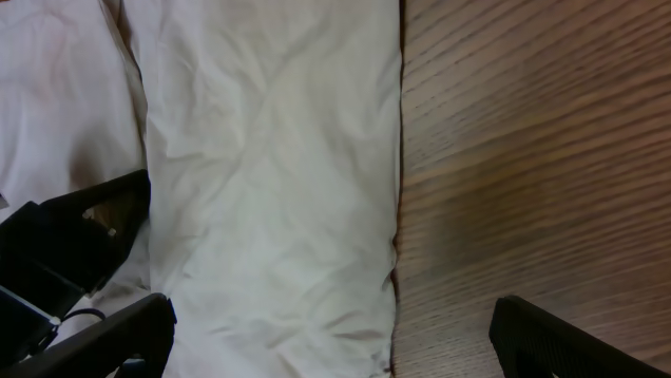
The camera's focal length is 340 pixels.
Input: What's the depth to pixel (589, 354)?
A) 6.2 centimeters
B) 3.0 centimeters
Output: A) 6.2 centimeters
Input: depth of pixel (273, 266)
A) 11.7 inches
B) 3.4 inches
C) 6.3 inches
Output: A) 11.7 inches
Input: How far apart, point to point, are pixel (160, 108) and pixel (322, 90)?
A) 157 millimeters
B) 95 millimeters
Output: A) 157 millimeters
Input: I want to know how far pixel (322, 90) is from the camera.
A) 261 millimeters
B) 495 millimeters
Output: A) 261 millimeters
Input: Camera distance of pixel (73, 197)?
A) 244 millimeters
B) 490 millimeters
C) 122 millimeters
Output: A) 244 millimeters
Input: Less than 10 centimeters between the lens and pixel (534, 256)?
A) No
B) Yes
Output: A) No
